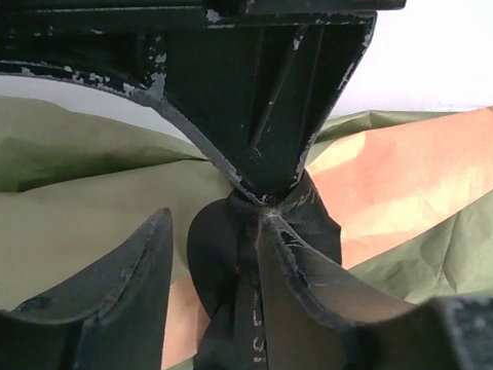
- fingertips—the ribbon @ (233, 328) distance in inches?
- 2.7 inches.
